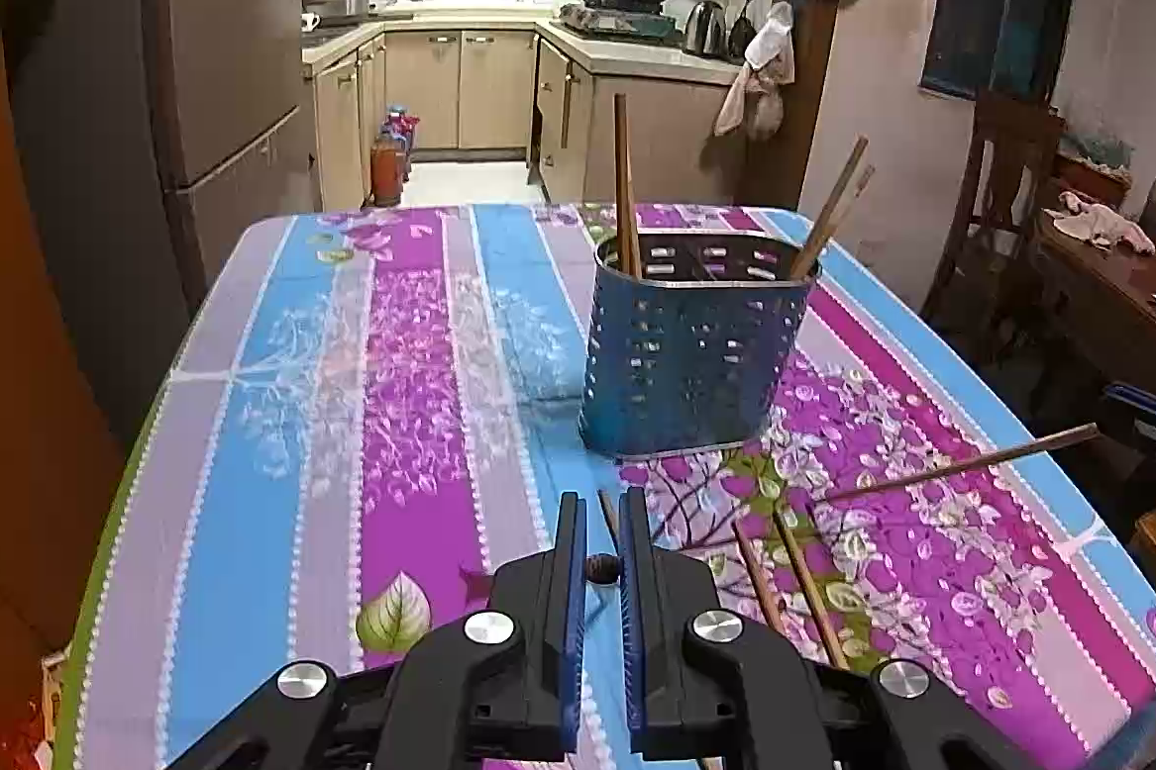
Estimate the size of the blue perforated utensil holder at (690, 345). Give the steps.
Actual span ≈ 15.6 cm
Edge pixels: (689, 451), (711, 235)
Span in the image = √((711 - 689)² + (451 - 235)²) = 217 px
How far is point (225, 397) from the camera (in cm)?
43.0
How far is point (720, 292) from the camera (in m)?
0.360
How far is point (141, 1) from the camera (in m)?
0.553
